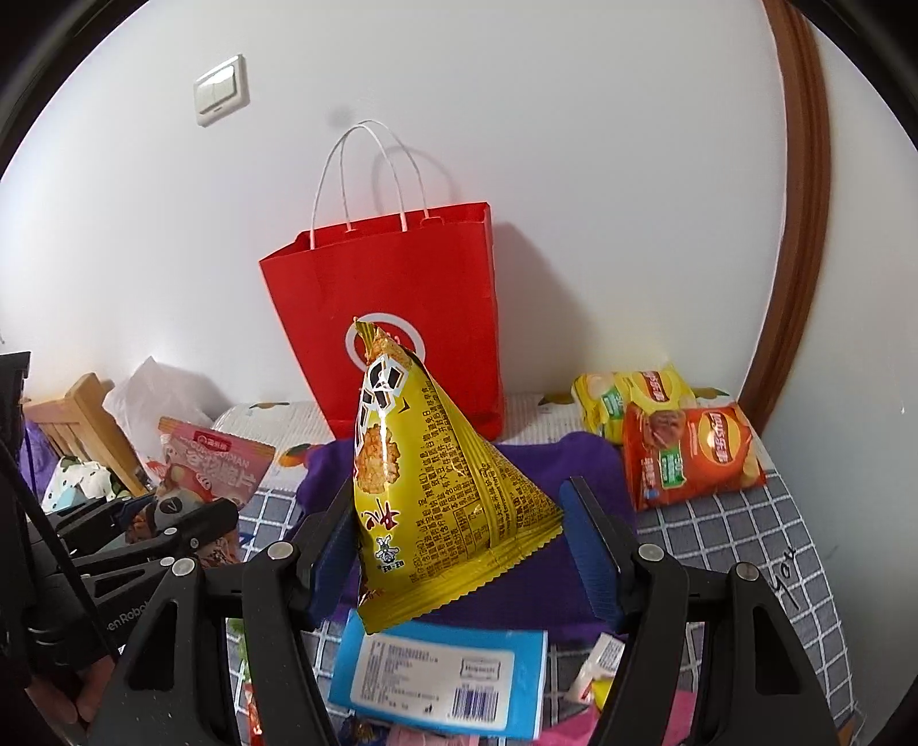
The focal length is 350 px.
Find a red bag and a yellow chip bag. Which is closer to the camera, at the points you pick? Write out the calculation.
Red bag: pixel (416, 273), depth ≈ 29.9 cm
Yellow chip bag: pixel (447, 514), depth ≈ 8.9 cm
Comparison: 8.9 < 29.9
Closer: yellow chip bag
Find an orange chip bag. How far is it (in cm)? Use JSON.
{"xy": [680, 454], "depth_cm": 32.7}
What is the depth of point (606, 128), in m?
0.298
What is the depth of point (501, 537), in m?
0.095
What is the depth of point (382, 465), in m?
0.087
